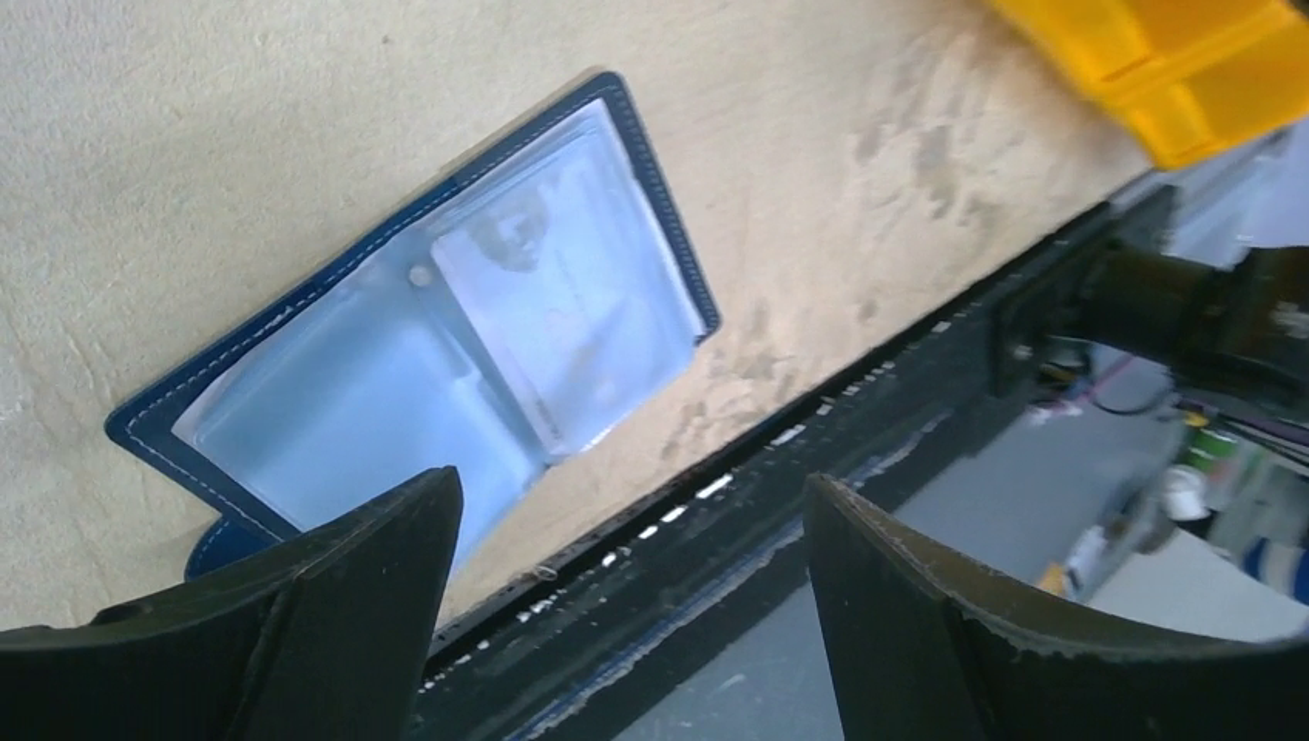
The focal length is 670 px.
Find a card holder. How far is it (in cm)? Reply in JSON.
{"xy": [507, 317], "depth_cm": 19.8}
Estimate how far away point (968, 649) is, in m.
0.070
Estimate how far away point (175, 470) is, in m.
0.164
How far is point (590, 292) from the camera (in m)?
0.212
